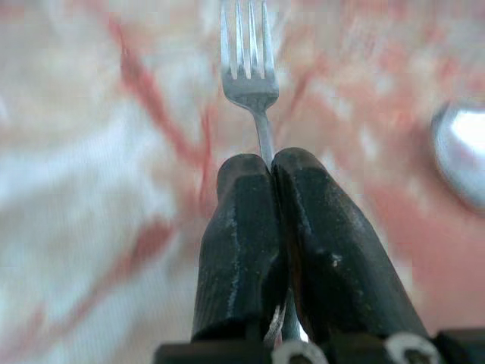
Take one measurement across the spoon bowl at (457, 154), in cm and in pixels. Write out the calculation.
Real size: about 4.2 cm
Endpoints: (457, 103), (457, 195)
Apparent size = 195 - 103 = 92 px
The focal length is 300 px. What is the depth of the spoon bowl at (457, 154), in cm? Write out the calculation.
Depth = focal length * real size / apparent size = 300 * 4.2 / 92 = 13.7 cm
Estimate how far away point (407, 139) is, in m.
0.159
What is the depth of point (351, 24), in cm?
24.8
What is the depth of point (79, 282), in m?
0.116
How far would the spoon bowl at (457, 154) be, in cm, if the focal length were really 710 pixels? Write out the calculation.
Depth = focal length * real size / apparent size = 710 * 4.2 / 92 = 32.4 cm
